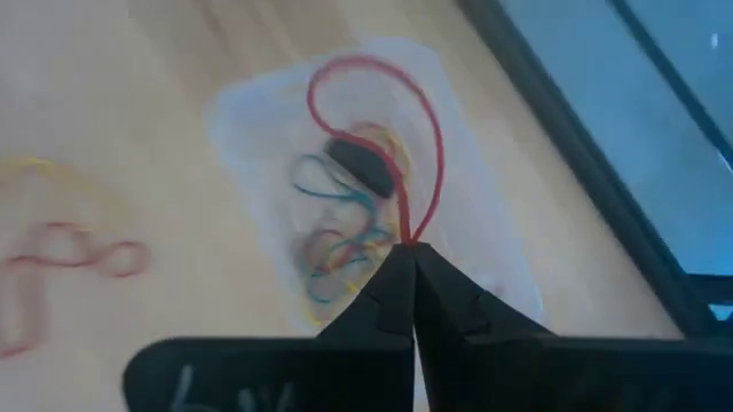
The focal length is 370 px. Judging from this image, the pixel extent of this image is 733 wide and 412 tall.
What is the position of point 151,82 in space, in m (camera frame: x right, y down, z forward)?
(-0.156, -0.091, 0.271)

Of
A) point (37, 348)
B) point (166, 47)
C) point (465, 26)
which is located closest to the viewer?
point (37, 348)

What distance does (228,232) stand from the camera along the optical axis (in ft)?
0.873

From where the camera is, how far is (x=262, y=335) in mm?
261

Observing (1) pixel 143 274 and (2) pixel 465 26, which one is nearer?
(1) pixel 143 274

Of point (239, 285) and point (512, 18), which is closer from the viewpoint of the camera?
point (239, 285)

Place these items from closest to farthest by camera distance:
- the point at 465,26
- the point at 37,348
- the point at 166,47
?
the point at 37,348 < the point at 166,47 < the point at 465,26

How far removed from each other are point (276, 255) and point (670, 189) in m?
0.354

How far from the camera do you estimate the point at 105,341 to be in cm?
24.3

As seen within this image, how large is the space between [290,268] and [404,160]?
0.122 meters

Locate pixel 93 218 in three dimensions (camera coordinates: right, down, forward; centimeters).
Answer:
(-18.5, 0.8, 25.2)

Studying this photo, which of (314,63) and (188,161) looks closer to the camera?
(188,161)

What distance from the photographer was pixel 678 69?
366 millimetres

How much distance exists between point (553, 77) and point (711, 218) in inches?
7.82

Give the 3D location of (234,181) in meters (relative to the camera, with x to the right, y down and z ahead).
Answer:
(-0.095, -0.019, 0.272)

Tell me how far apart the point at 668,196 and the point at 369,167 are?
27.7 centimetres

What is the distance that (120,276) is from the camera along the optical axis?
25.0cm

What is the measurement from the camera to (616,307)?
31.3 centimetres

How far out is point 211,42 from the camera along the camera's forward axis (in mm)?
283

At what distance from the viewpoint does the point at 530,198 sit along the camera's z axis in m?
0.313

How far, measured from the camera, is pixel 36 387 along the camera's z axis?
0.233m

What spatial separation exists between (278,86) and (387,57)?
0.093 metres

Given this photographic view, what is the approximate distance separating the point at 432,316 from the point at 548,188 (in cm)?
28.3
